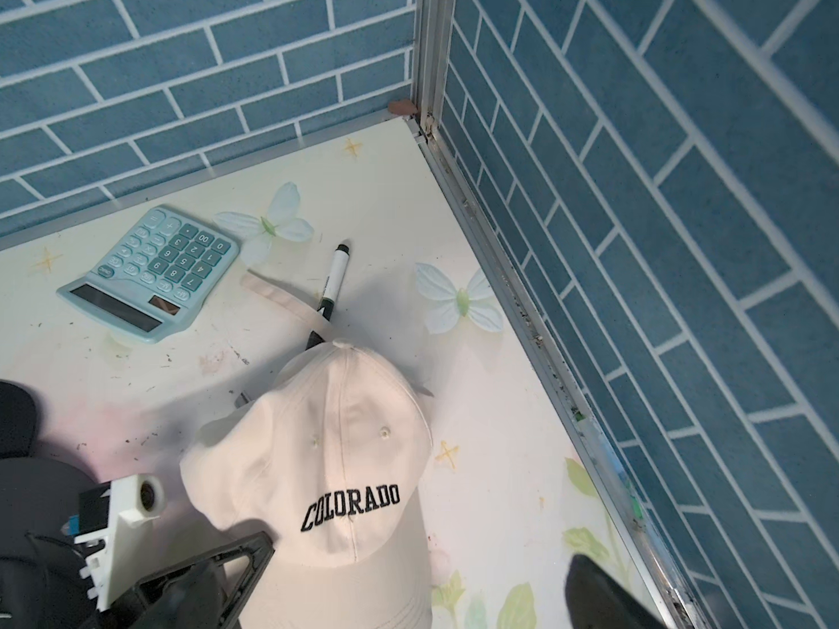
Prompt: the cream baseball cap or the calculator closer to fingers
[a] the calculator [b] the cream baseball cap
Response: b

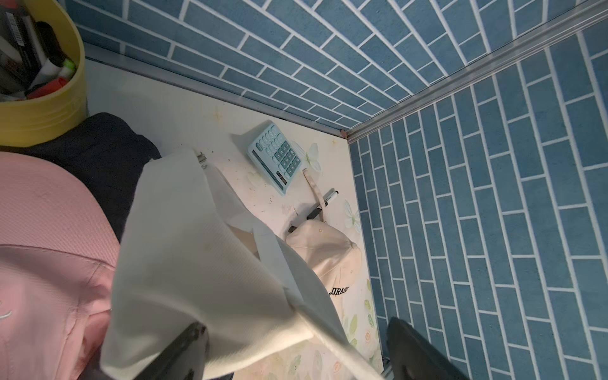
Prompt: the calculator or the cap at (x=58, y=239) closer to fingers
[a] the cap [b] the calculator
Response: a

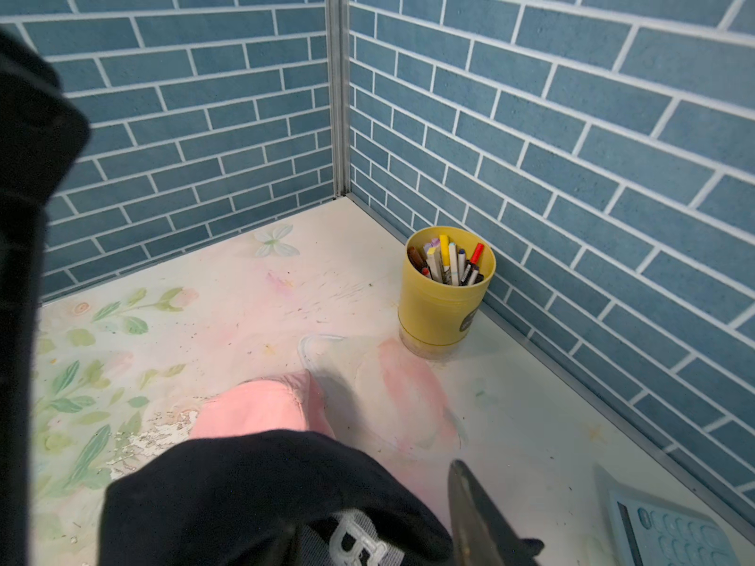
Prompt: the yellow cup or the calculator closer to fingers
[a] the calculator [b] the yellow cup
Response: b

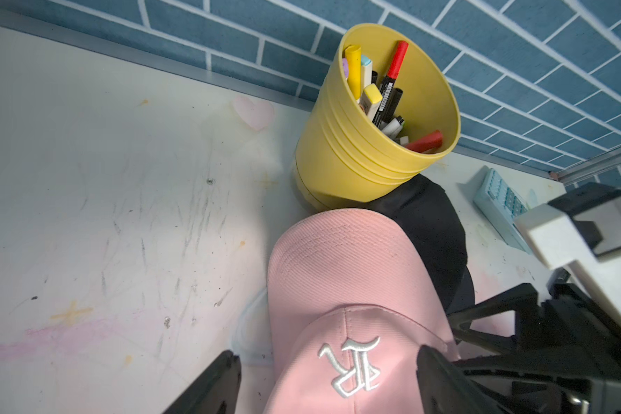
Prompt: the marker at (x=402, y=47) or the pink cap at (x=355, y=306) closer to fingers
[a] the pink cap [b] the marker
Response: a

